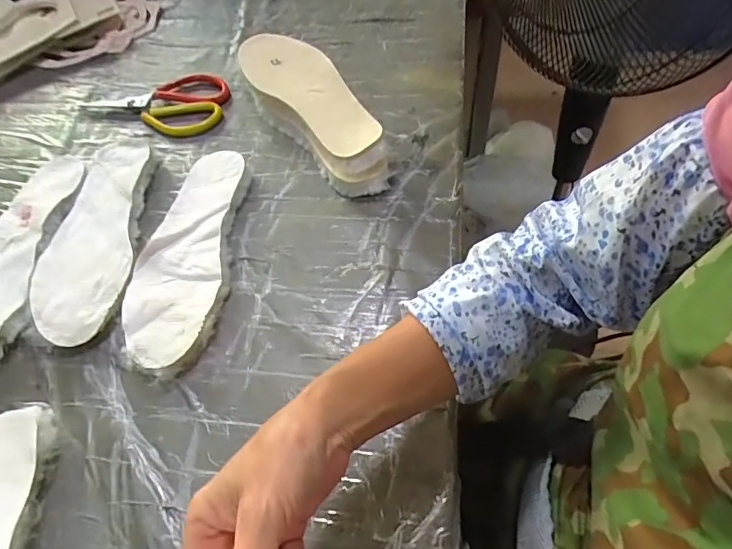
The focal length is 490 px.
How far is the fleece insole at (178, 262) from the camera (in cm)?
49.2
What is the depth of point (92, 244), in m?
0.499
